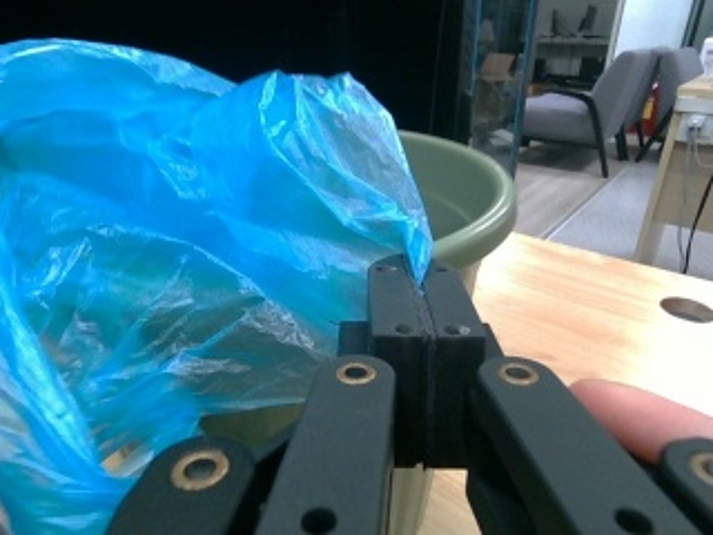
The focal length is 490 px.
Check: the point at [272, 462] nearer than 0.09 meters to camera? yes
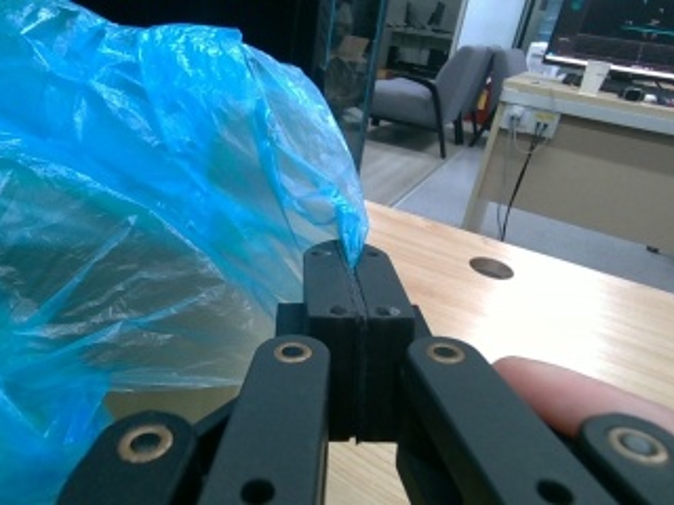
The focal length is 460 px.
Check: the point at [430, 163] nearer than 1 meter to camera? no
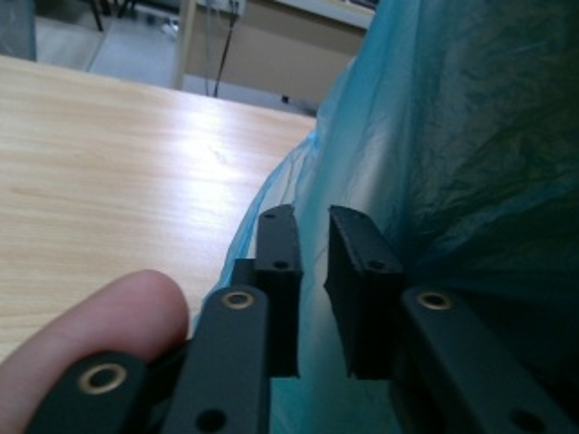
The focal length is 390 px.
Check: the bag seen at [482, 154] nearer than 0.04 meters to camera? no
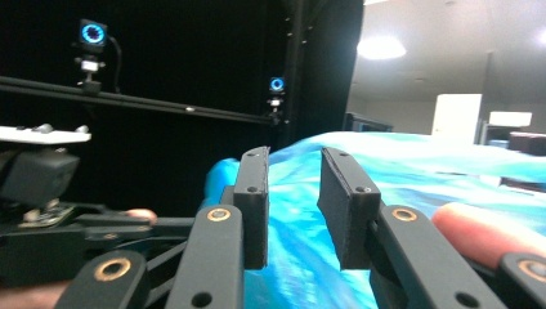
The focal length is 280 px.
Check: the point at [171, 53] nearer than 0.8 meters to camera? no
